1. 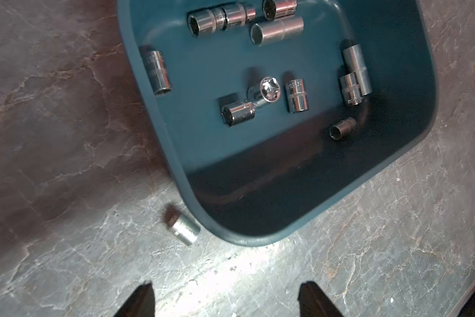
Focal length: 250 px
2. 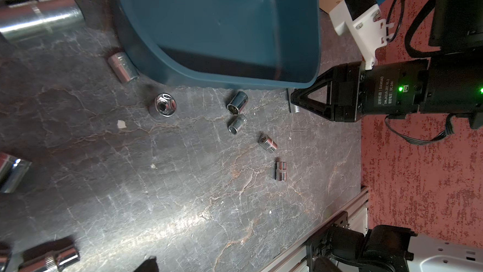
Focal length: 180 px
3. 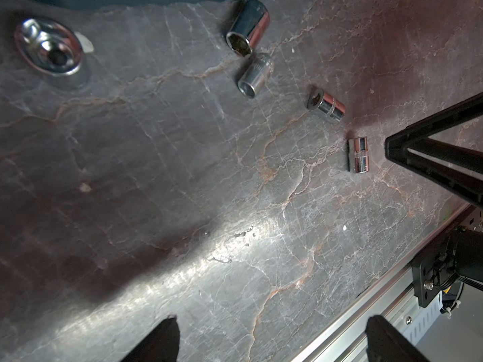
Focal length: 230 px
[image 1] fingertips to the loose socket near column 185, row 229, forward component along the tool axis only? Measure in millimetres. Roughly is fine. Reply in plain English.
Approx. 68 millimeters.
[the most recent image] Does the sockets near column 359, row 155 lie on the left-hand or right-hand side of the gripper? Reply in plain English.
The answer is right.
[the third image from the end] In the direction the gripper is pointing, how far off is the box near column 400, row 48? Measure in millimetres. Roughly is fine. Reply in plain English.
190 millimeters.
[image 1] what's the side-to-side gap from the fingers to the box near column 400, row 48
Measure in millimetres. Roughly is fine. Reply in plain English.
Close to 165 millimeters to the right.
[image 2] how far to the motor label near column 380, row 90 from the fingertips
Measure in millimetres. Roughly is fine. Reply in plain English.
It's 251 millimeters.
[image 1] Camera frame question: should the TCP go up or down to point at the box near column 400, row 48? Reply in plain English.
Go up to aim at the box near column 400, row 48.
